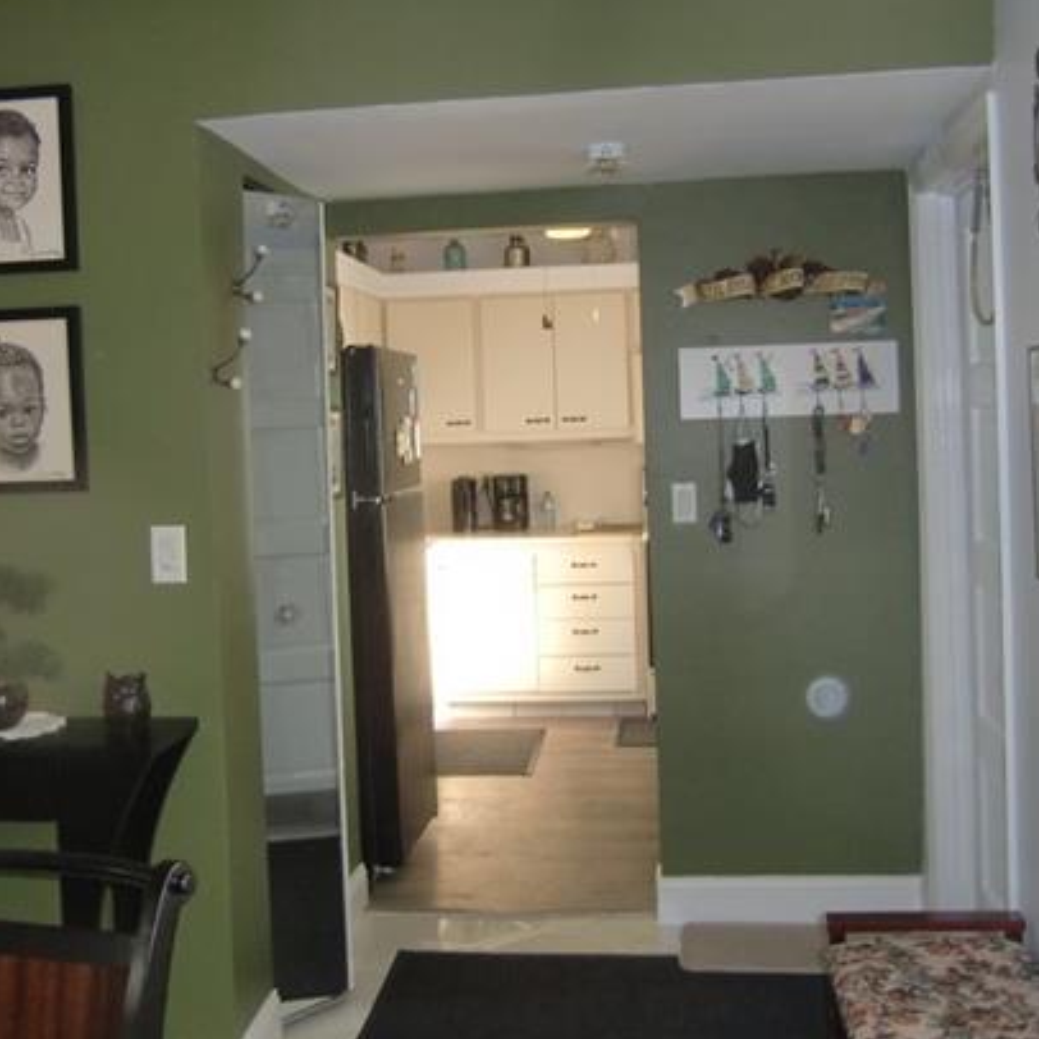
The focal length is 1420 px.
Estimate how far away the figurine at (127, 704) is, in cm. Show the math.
Opposite edges: (127, 671), (127, 730)
True span ≈ 12.5 cm
Apparent span = 730 − 671 = 59 px
Distance from the camera = focal length × true span ÷ apparent span = 1420 × 12.5 ÷ 59 = 300.8 cm
